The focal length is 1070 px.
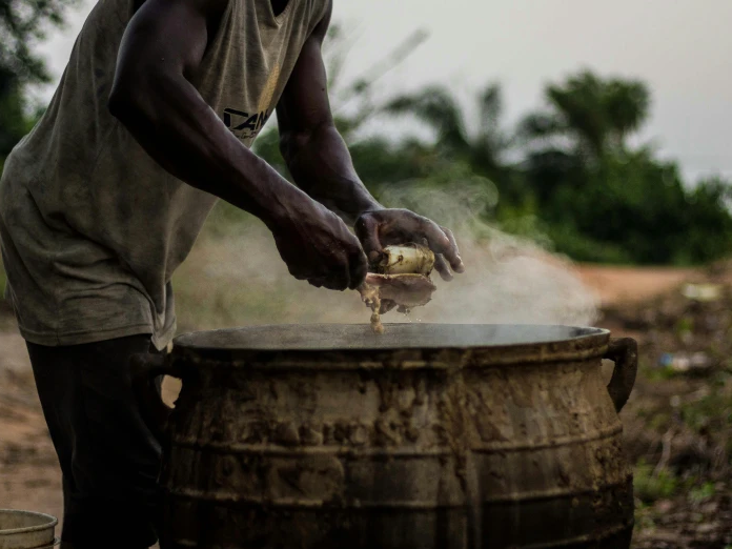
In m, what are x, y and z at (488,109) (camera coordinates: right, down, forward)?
(3.20, -4.30, 27.83)

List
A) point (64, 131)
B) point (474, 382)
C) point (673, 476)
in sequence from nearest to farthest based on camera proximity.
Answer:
point (474, 382) → point (64, 131) → point (673, 476)

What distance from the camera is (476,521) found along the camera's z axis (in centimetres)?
177

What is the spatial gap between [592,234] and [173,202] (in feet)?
81.4

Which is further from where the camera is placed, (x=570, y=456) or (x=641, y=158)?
(x=641, y=158)

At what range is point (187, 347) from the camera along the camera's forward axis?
6.44 feet

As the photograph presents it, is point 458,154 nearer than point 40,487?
No

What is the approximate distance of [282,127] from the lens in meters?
2.95

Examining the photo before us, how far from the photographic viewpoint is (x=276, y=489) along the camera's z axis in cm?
180

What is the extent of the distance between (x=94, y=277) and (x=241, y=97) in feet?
1.71

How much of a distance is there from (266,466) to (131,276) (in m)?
0.82

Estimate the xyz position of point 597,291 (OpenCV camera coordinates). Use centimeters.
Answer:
(289, 22, 1325)

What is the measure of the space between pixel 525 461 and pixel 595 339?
0.32 metres

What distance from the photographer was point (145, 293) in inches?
98.4

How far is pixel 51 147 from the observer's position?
243 cm

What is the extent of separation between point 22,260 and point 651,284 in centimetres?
1315

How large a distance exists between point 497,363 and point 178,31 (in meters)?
0.88

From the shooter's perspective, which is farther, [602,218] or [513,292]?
[602,218]

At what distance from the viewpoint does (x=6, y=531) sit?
83.3 inches

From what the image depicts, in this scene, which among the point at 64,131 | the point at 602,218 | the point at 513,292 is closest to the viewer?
the point at 64,131

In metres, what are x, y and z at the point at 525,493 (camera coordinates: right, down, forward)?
(0.27, 0.37, 1.81)

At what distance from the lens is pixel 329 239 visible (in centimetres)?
200

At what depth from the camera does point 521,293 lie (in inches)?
327
